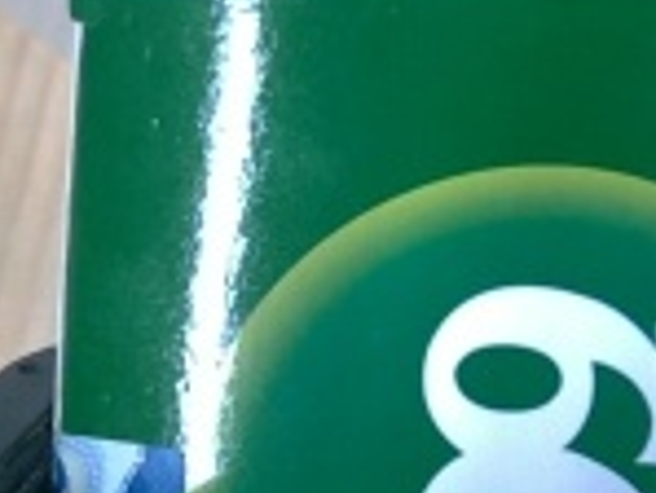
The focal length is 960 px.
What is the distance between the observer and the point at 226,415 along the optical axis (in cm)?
7.3

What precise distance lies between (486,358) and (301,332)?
14mm

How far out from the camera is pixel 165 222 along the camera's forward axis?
0.075 meters

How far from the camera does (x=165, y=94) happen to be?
0.249 ft

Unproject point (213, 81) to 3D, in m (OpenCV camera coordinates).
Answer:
(-0.009, -0.012, 0.075)

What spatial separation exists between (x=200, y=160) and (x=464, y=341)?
0.024 m

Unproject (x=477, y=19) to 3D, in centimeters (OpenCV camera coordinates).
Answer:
(1.1, -1.7, 7.3)

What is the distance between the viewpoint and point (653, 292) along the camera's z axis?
0.231 ft

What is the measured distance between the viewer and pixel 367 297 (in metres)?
0.073

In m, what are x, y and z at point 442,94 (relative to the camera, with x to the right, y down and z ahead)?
(0.009, -0.011, 0.073)

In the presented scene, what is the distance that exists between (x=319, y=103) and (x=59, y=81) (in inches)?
8.77

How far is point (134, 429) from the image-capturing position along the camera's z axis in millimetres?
75

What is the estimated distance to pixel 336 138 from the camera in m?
0.074

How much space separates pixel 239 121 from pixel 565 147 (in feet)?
0.082

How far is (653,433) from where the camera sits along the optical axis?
0.070 metres

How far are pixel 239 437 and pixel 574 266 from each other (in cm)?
2.9

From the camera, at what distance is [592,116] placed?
7.2cm
